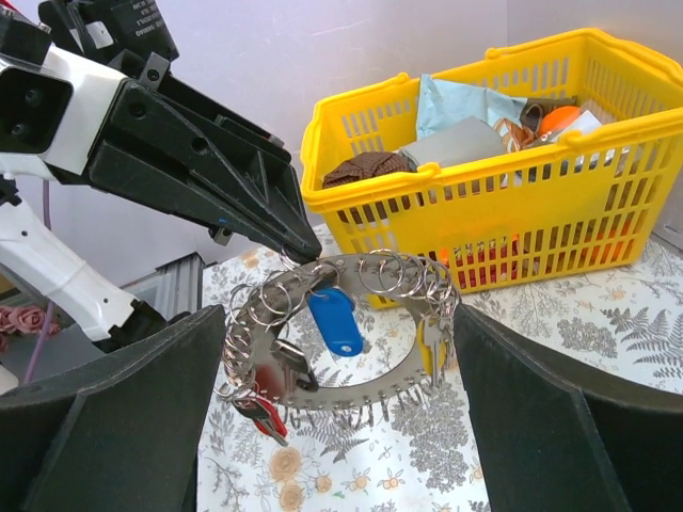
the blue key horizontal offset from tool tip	left by 4 millimetres
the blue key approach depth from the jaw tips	38 millimetres
